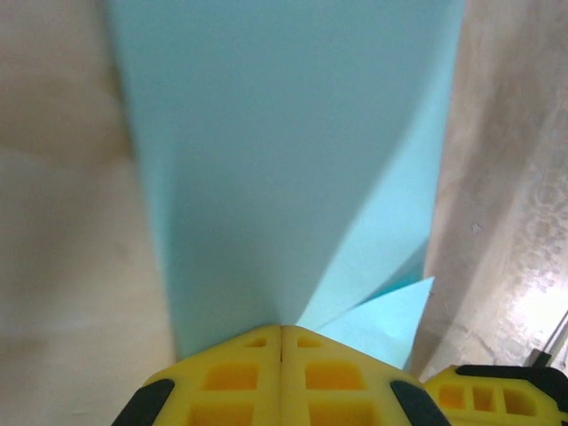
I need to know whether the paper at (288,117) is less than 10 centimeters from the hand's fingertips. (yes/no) Yes
